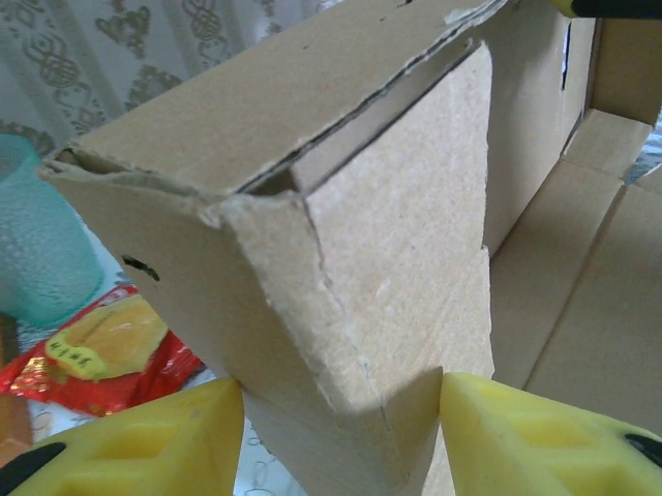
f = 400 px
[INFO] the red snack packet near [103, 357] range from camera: 19.6 cm
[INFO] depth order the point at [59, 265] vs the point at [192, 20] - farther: the point at [192, 20]
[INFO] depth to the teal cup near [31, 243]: 20.8 cm
